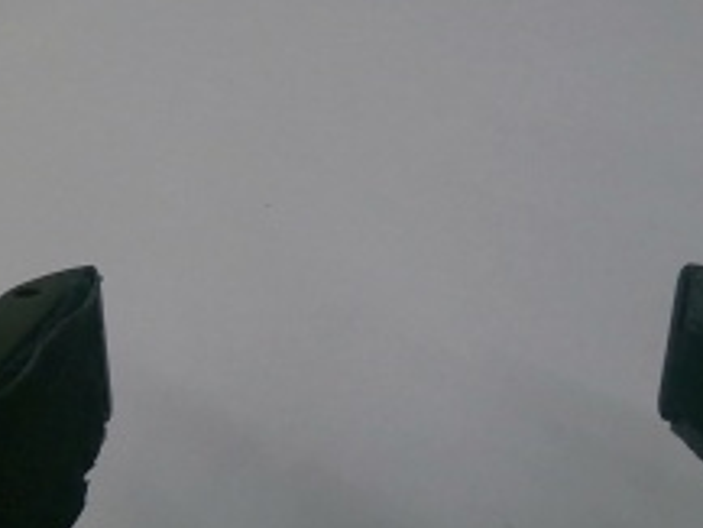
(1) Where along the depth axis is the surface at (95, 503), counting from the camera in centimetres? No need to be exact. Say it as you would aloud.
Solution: Thirteen centimetres
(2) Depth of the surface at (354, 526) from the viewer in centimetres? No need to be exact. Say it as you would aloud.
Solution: Thirteen centimetres
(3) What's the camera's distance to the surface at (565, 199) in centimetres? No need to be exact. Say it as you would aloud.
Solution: Twenty centimetres
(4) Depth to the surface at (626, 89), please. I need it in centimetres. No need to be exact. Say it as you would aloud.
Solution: Twenty-four centimetres
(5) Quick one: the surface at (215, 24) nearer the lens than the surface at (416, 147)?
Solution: No
